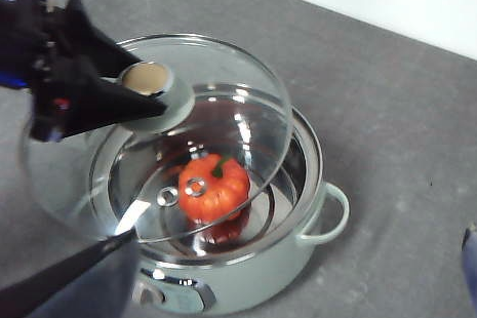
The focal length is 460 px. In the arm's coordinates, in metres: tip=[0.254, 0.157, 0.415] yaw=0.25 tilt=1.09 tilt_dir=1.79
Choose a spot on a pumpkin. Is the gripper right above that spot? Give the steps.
Pumpkin: at (213, 190)
Going straight down, the gripper lands: below the image
Offset right in the image ≈ -0.073 m
Offset up in the image ≈ 0.227 m
Image right, in the arm's axes = (cos(yaw), sin(yaw)) = (cos(0.25), sin(0.25)) = (0.969, 0.247)
Image up, in the arm's axes = (-sin(yaw), cos(yaw)) = (-0.247, 0.969)
Move = offset right × image right + offset up × image up = -0.073 × (0.969, 0.247) + 0.227 × (-0.247, 0.969) = (-0.127, 0.202) m
Goal = tip + move = (0.254, 0.157) + (-0.127, 0.202) = (0.127, 0.359) m
Distance to move = √((-0.127)² + 0.202²) = 0.239 m
Lined up (within 0.02 m)? 0.239 ≥ 0.02, so no
